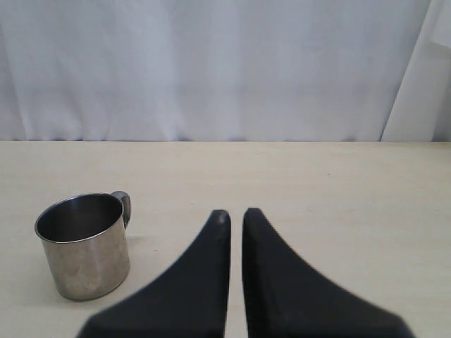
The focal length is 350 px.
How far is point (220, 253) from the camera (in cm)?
8.5
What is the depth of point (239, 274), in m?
0.394
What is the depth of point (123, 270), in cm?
38.3
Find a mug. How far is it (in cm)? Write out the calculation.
Position in the image: (80, 230)
Endpoints: (81, 195), (90, 298)
Span in the image = √((90 - 81)² + (298 - 195)²) = 103 px
True span ≈ 11.0 cm
Depth = focal length · true span / span in the image = 350 · 11.0 / 103 = 37.4 cm
